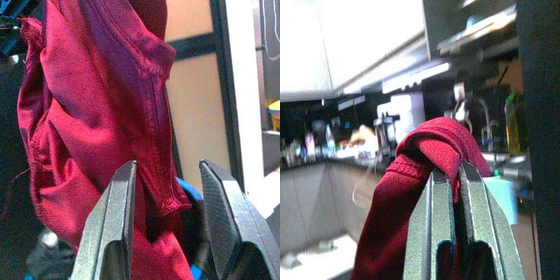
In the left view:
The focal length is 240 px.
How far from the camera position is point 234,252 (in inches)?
2.81

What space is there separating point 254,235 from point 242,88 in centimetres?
116.2

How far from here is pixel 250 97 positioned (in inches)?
44.43

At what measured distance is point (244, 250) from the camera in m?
0.068

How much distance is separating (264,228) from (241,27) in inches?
48.19

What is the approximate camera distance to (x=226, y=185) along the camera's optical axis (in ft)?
0.282

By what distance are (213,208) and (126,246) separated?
0.038m

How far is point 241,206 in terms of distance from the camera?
0.077 metres

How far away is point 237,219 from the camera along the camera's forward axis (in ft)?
0.237

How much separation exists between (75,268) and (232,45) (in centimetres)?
118.0

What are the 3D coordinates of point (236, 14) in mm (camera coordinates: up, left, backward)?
(570, -438, -1053)

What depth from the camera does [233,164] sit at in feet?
3.702

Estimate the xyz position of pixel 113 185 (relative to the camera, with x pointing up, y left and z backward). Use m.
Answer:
(-0.017, 0.009, -0.087)

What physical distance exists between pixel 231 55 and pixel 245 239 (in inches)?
44.90

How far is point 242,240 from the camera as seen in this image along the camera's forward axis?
0.066 m

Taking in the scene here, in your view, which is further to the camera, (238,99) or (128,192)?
(238,99)

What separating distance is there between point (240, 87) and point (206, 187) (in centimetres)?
112.2

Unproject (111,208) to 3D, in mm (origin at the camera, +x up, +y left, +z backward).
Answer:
(-22, 9, -77)

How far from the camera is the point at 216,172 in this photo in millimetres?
94
